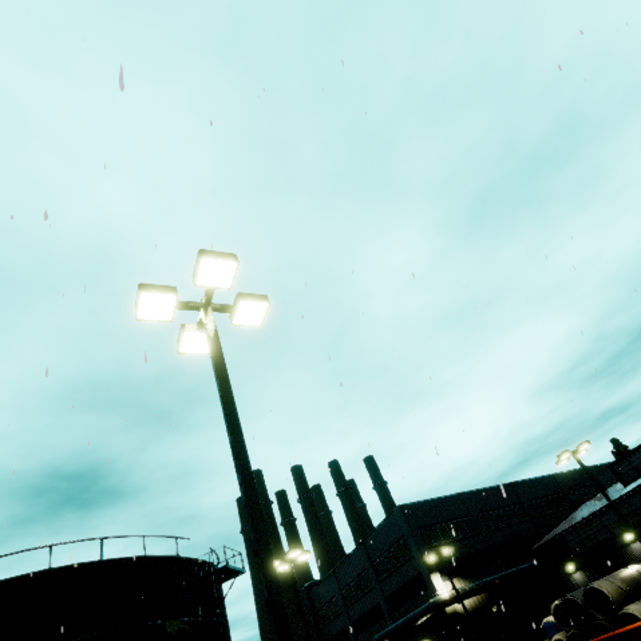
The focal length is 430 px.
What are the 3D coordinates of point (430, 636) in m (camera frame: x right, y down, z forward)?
(9.28, 26.87, 34.69)

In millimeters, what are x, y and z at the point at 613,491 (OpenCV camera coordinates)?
(26205, 15393, 36935)

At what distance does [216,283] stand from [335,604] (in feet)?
172

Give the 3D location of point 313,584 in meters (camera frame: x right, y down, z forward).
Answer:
(-0.91, 33.81, 52.97)

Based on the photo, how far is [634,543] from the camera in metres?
30.3

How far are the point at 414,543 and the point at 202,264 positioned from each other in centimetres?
3742

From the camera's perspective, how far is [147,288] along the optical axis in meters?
7.63

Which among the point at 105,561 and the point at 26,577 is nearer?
the point at 26,577

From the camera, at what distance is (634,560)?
3018 centimetres

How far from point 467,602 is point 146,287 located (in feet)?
129

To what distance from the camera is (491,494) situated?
1759 inches

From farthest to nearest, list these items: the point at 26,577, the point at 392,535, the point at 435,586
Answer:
the point at 392,535
the point at 435,586
the point at 26,577

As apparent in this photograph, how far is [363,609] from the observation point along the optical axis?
43001mm

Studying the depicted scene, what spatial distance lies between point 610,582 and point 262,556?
31701 millimetres

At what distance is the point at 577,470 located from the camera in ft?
175

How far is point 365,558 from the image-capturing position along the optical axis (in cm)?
4281

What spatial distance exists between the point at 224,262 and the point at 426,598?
128ft

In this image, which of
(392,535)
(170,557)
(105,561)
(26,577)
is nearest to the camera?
(26,577)

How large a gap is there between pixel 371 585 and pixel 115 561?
3090 cm

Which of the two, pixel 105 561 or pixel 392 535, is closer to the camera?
pixel 105 561

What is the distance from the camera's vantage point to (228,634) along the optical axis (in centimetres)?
2382

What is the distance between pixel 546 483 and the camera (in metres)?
49.2
